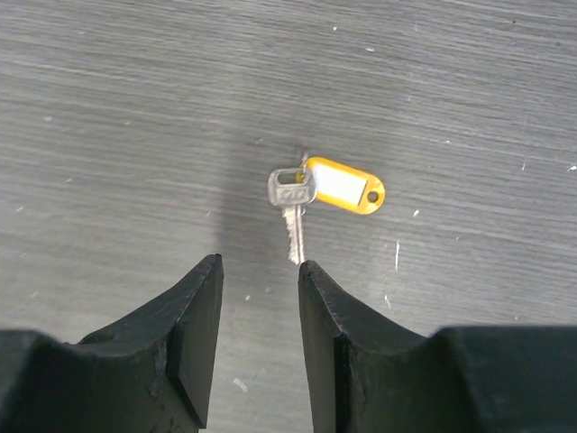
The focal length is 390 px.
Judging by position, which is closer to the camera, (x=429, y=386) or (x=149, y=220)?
(x=429, y=386)

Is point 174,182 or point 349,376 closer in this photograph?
point 349,376

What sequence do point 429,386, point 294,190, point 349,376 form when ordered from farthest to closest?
point 294,190 > point 349,376 > point 429,386

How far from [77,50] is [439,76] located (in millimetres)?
197

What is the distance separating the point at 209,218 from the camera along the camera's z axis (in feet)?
0.701

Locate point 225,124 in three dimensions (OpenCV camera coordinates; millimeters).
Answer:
(-34, -50, 212)

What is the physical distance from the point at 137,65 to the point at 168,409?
19.1 centimetres

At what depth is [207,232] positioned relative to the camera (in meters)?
0.214

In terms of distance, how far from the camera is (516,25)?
21.5 cm

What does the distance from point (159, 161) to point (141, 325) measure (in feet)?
0.474

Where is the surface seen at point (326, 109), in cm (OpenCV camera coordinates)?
(2.0, -5.8, 21.3)

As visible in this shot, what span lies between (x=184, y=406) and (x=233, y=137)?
6.05 inches

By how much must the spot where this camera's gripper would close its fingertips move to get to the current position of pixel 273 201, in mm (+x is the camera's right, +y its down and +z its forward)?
(3, -28, 64)

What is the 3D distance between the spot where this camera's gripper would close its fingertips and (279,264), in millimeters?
68

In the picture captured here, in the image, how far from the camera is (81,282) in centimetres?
21.3

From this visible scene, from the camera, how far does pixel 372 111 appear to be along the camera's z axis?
214 millimetres

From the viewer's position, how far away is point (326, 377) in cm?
8.6

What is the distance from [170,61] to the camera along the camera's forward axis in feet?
0.685

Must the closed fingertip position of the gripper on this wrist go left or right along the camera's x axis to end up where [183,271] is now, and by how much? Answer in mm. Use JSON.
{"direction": "left", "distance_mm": 47}

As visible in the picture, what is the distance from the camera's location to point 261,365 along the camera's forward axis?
0.718 feet

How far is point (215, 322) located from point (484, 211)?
0.160 metres

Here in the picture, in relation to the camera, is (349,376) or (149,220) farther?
(149,220)

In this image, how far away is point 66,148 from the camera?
20.9 centimetres

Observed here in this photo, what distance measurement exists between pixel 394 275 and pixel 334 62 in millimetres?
121

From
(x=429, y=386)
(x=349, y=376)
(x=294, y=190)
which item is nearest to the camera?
(x=429, y=386)

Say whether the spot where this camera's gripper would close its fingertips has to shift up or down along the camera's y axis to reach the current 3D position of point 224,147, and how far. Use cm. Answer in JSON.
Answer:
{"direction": "up", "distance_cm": 5.8}

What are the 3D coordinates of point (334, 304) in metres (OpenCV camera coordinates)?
(0.011, 0.022, 0.099)
